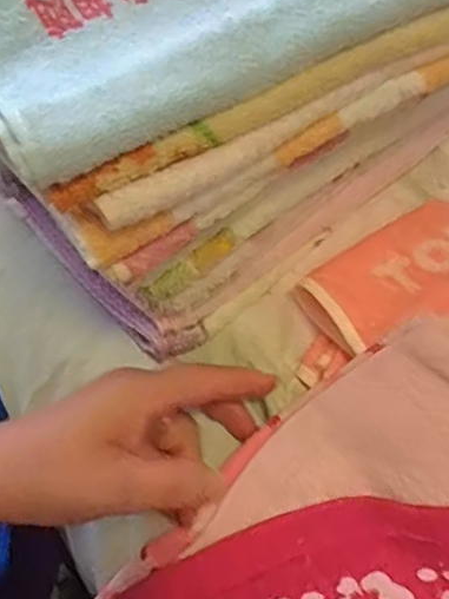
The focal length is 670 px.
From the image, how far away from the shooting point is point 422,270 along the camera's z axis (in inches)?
15.48

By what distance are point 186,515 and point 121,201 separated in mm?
186

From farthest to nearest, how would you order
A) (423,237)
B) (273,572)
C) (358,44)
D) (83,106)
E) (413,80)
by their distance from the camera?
1. (423,237)
2. (273,572)
3. (413,80)
4. (358,44)
5. (83,106)

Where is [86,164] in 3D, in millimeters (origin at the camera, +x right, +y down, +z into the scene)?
(-55, -54, 260)

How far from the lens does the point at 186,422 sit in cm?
39.6

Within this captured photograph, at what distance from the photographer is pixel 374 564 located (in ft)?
1.20

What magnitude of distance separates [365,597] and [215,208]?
0.20 meters

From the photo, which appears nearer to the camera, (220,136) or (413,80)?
(220,136)

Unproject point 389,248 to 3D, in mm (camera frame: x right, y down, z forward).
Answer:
(97, -32, 406)

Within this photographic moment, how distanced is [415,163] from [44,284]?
26.1 cm

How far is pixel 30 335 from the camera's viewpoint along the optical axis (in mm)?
430

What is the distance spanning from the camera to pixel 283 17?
0.28 metres

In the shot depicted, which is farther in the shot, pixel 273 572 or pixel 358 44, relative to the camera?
pixel 273 572

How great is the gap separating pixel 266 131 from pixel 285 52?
35 mm

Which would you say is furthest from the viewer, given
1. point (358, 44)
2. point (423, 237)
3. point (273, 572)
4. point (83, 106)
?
point (423, 237)

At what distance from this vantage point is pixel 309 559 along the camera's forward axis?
369 millimetres

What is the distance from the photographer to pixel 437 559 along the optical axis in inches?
14.34

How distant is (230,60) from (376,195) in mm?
201

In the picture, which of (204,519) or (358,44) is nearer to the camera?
(358,44)

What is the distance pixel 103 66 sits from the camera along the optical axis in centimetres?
28.4

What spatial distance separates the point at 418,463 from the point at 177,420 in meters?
0.13

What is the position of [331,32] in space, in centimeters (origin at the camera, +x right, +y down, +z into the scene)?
(4.7, -11.8, 28.5)

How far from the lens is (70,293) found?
1.383ft
